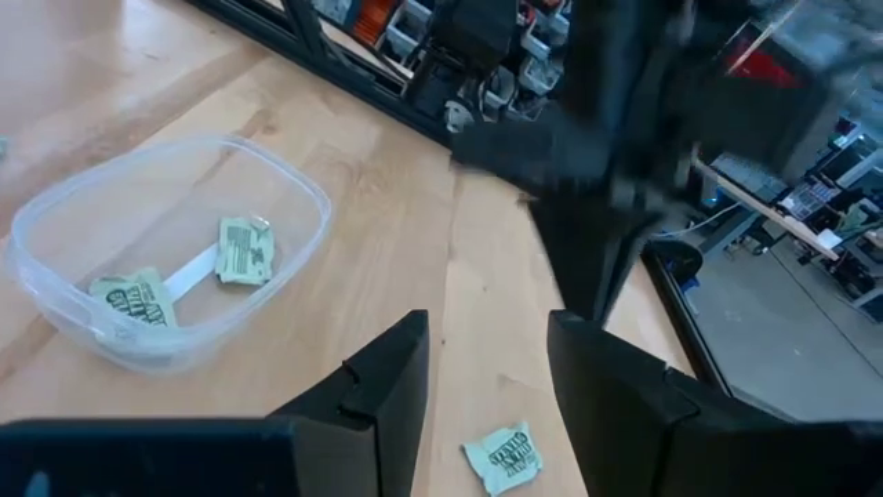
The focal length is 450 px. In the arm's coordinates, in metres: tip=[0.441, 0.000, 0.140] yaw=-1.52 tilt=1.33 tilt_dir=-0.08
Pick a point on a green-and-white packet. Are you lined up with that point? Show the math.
Green-and-white packet: at (246, 247)
Where the gripper would land, going straight down: below the image
Offset right in the image: about -0.076 m
Offset up in the image: about 0.140 m
Image right, in the arm's axes = (cos(yaw), sin(yaw)) = (cos(-1.52), sin(-1.52)) = (0.051, -0.999)
Image up, in the arm's axes = (-sin(yaw), cos(yaw)) = (0.999, 0.051)
Move = offset right * image right + offset up * image up = -0.076 * (0.051, -0.999) + 0.140 * (0.999, 0.051) = (0.136, 0.083) m
New position = tip + move = (0.441, 0.000) + (0.136, 0.083) = (0.577, 0.083) m
Length of the move = sqrt(0.136^2 + 0.083^2) = 0.159 m
Lined up (within 0.02 m)? 0.159 >= 0.02, so no
